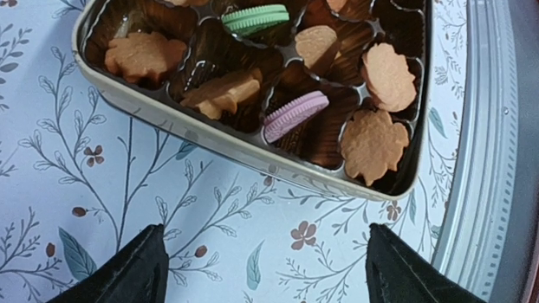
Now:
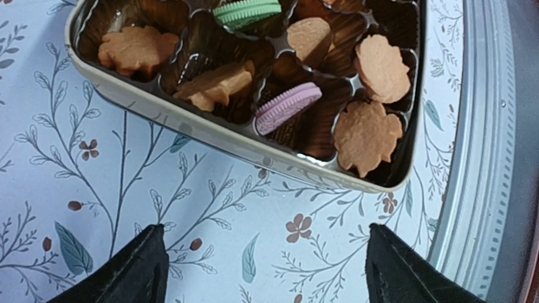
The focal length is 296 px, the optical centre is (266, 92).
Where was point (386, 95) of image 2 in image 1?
[393, 104]
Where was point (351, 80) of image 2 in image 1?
[358, 88]
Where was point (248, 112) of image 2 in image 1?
[256, 120]
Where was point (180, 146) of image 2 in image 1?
[186, 153]
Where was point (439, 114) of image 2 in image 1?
[443, 122]
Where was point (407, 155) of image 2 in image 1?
[412, 163]
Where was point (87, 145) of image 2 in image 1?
[92, 151]
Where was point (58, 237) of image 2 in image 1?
[62, 243]
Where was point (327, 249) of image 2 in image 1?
[331, 256]
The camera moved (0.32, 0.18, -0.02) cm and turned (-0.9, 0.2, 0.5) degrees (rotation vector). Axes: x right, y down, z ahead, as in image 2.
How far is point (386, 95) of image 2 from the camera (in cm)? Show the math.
Same point in image 1: (393, 104)
Lens distortion: too large to triangulate
Depth: about 15.1 cm
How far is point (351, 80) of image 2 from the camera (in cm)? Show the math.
Same point in image 1: (358, 88)
Lens distortion: small
Corrected for the turn = (358, 88) rotated by (0.9, -0.2, -0.5) degrees = (357, 83)
Disparity in x = 357 - 351 = 6 px, too small to triangulate
Depth: about 14.4 cm
